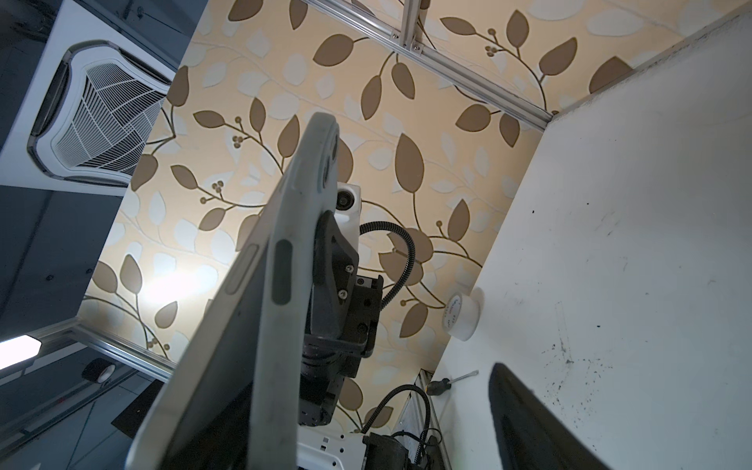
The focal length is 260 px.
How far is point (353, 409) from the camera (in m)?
0.757
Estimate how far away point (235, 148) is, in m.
0.721
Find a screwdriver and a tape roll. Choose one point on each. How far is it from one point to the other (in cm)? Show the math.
Screwdriver: at (437, 387), depth: about 58.9 cm
Tape roll: at (463, 310), depth: about 58.0 cm
Offset across the image: about 17.3 cm
Depth offset = 58.9 - 58.0 = 0.9 cm
Distance = sqrt(offset across the image^2 + depth offset^2) = sqrt(17.3^2 + 0.9^2) = 17.3 cm
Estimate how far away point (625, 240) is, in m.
0.331
